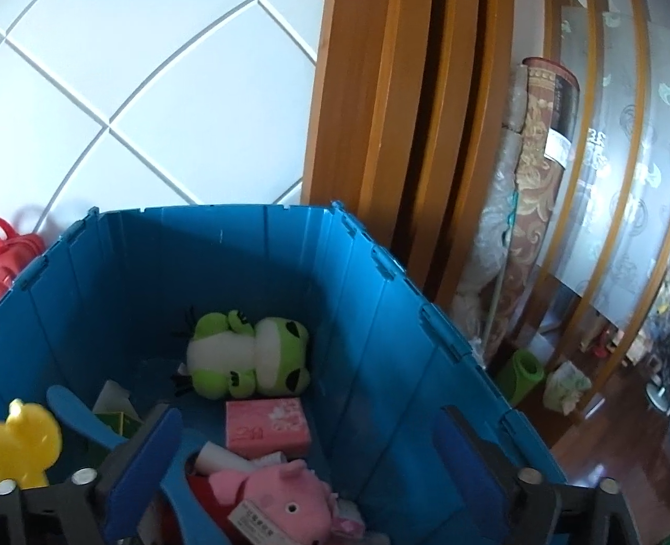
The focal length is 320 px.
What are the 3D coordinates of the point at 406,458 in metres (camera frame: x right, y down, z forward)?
(0.064, 0.157, 0.239)

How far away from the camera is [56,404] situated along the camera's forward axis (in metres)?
0.205

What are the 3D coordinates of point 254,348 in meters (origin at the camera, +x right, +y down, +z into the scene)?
(-0.126, 0.118, 0.482)

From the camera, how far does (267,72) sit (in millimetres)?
586

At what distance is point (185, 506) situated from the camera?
0.228m

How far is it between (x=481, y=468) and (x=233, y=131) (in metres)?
0.702

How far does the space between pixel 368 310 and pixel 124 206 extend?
22.78 inches

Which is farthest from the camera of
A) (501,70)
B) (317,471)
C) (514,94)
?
(514,94)

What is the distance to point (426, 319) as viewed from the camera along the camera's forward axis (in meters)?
0.253

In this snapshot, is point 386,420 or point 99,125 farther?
point 99,125

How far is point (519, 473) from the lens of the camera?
0.065 m

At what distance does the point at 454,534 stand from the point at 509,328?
1062 mm

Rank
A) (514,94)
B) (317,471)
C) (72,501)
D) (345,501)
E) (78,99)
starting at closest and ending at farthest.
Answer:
(72,501) < (345,501) < (317,471) < (78,99) < (514,94)

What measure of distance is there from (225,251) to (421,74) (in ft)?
1.724

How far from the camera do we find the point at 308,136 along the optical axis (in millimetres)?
631

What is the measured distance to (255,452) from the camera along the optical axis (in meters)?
0.360

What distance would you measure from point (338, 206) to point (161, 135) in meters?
0.410

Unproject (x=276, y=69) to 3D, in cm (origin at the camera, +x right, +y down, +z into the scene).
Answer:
(-11.3, -44.4, 59.0)

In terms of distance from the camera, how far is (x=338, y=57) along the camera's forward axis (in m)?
0.529

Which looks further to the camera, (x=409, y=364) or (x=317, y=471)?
(x=317, y=471)

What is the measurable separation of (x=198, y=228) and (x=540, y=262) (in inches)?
44.26

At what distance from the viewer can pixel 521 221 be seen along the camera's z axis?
2.825 ft

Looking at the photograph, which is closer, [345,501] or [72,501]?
[72,501]
